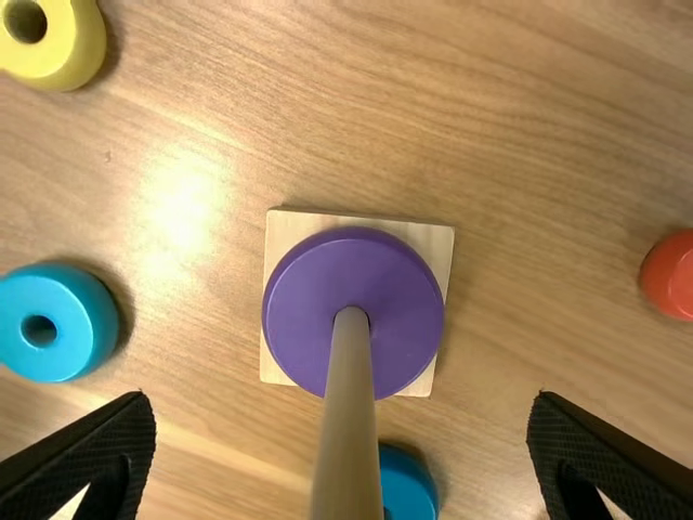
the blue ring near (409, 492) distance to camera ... 0.21 m.
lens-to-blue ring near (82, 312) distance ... 0.20 m.
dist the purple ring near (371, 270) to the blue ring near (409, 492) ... 0.13 m.
